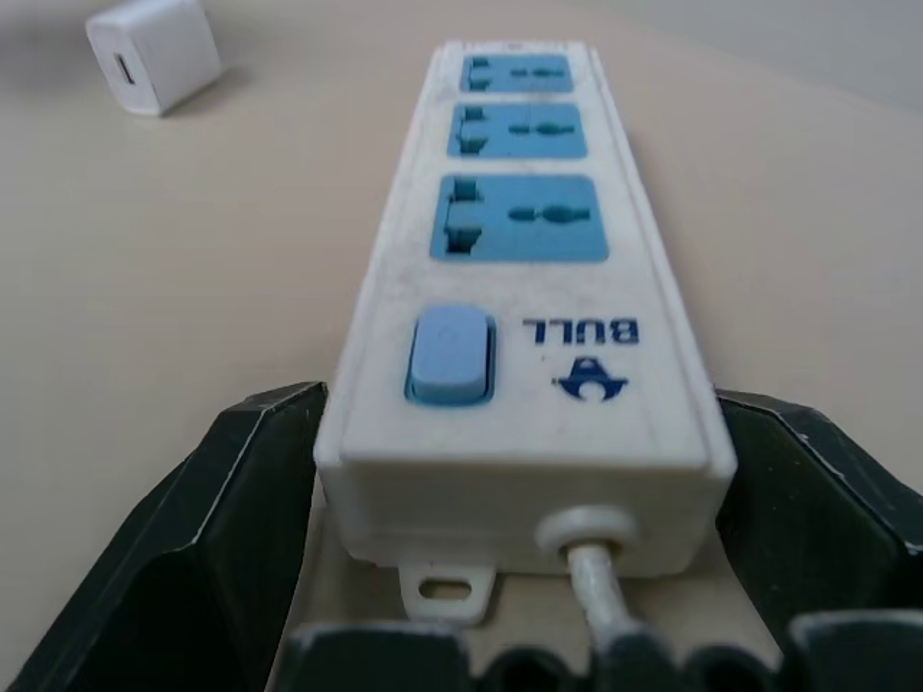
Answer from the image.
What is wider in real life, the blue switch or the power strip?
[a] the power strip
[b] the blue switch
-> a
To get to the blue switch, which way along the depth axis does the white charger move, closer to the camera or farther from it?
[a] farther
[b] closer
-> b
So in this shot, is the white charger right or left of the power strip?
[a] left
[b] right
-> a
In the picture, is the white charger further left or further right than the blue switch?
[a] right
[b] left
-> b
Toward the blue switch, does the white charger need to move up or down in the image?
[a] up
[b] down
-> b
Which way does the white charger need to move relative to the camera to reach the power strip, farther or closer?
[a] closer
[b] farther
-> a
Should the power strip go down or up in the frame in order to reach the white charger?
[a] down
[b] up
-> b
